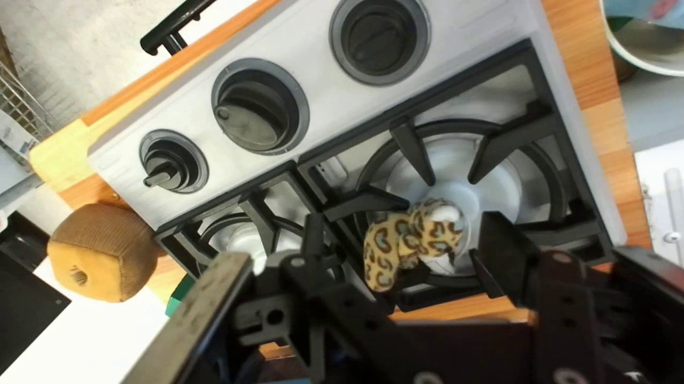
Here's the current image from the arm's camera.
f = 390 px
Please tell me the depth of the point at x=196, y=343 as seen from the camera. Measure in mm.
Looks like 84 millimetres.
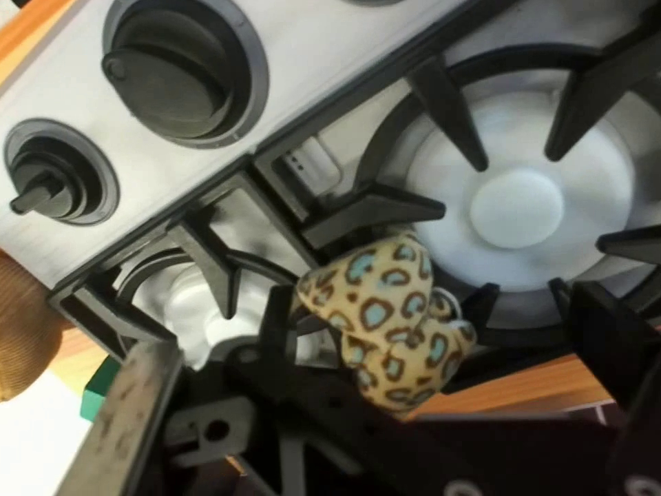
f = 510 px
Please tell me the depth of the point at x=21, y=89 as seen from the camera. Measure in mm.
Looks like 195 millimetres.
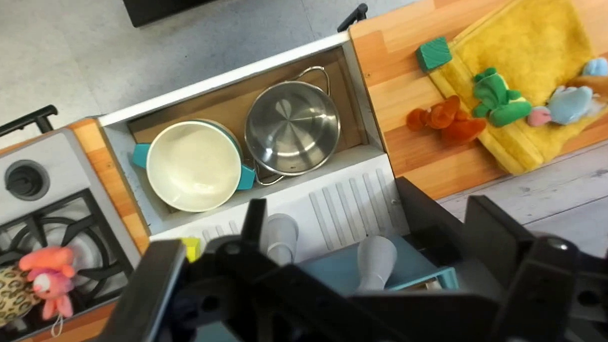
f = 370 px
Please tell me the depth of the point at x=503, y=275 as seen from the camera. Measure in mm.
Looks like 137 millimetres.
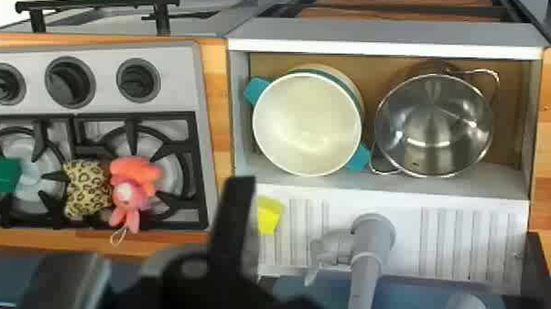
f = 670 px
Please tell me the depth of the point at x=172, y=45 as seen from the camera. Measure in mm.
Looks like 718 millimetres.
